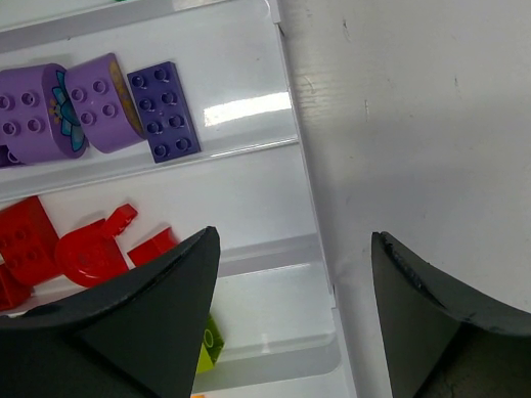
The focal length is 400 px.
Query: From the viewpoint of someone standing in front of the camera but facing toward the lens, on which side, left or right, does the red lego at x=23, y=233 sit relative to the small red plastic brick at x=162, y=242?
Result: right
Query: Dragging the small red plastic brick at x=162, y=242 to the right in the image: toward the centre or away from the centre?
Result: toward the centre
